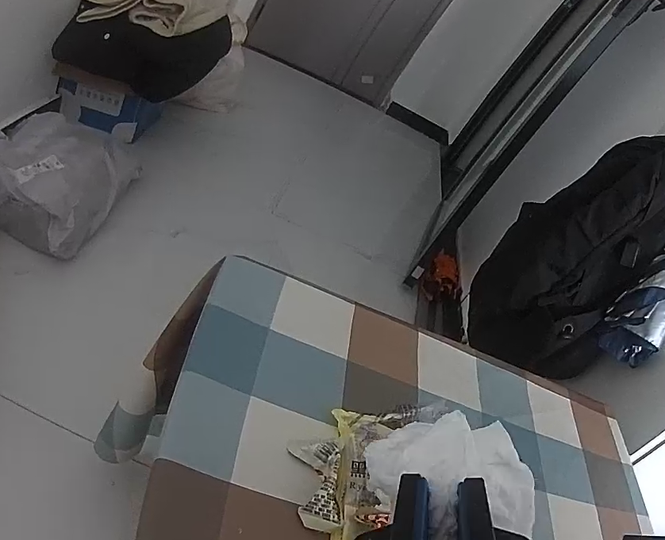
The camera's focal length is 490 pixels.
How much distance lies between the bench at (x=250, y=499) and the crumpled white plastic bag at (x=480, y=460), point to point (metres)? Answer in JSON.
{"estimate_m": 0.176}
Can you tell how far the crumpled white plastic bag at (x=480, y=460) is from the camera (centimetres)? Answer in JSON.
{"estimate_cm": 11.4}
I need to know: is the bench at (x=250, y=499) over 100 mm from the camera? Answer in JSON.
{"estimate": true}
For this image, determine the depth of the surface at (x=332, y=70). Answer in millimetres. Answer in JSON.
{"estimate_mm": 2433}
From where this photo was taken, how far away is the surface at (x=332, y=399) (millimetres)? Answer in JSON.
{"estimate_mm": 329}
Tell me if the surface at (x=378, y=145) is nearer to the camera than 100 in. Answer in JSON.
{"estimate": true}
